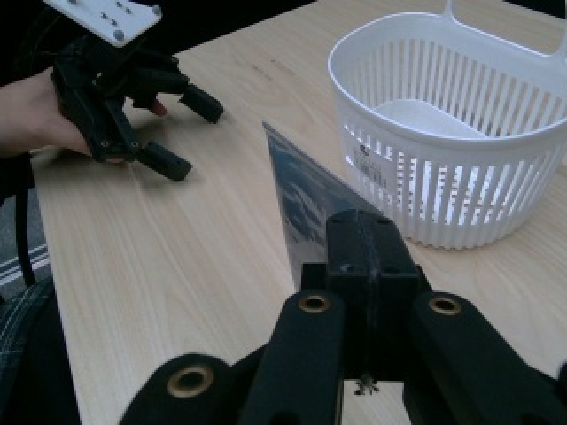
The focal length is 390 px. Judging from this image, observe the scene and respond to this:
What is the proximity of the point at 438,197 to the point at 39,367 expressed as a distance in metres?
0.315

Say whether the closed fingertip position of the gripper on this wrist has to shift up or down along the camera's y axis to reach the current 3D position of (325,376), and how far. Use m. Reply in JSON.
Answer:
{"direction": "down", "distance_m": 0.017}

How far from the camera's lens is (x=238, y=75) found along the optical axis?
1.527 feet

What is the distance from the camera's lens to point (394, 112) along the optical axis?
331 mm

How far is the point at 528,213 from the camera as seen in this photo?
0.781 ft

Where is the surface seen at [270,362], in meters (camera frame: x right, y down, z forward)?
(-0.002, 0.022, 0.058)

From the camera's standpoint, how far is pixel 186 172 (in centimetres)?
34.2

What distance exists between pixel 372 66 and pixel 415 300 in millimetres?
265

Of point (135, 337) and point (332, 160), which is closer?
point (135, 337)

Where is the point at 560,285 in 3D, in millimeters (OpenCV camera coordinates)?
(172, 46, 223)

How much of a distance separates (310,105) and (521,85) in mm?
209

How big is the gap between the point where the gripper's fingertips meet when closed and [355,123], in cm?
13.2

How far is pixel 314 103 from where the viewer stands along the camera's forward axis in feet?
1.310

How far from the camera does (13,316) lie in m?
0.334

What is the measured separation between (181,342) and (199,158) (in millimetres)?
182

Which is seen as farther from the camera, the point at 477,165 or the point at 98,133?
the point at 98,133

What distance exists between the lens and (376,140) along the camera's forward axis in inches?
8.50

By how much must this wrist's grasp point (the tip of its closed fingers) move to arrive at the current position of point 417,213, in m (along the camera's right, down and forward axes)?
(0.065, -0.006, 0.124)

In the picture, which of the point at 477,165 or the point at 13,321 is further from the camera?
the point at 13,321

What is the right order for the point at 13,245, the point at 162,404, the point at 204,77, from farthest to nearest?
the point at 13,245
the point at 204,77
the point at 162,404

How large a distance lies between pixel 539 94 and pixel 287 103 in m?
0.243

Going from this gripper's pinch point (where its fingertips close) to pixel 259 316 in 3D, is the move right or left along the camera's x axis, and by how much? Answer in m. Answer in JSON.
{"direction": "left", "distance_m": 0.034}

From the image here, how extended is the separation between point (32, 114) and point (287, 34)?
1.064ft

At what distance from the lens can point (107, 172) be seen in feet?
1.247

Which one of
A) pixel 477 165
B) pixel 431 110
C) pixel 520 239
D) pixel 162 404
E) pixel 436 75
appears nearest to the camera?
pixel 162 404

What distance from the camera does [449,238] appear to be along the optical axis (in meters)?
0.241

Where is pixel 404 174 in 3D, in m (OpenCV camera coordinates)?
(0.070, -0.022, 0.215)
